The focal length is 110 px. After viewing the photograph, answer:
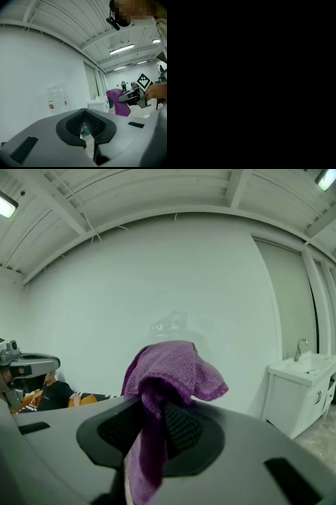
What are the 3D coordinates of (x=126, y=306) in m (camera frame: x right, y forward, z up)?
(-0.401, 1.029, 0.309)

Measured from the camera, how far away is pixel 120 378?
101.9 cm

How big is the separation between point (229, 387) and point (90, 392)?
1.543m

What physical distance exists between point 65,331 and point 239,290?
2.073 meters

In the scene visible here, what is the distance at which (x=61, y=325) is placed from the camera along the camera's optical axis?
1064 mm

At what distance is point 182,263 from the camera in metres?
1.019

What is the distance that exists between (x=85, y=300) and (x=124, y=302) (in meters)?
0.545

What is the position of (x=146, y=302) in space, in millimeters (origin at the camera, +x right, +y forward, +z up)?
(-199, 1021, 331)

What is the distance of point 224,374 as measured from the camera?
984mm

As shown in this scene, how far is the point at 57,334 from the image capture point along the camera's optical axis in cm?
106.5

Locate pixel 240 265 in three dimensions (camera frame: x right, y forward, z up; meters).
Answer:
(0.819, 1.001, 0.785)

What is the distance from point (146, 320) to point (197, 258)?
84.5cm

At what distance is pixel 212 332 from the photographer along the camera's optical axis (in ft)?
3.264

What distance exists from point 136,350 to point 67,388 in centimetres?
103.6

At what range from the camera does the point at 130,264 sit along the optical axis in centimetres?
104.0

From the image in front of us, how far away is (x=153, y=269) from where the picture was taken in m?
1.028

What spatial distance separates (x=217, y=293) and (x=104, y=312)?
3.806 feet

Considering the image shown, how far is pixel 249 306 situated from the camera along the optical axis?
3.252 ft
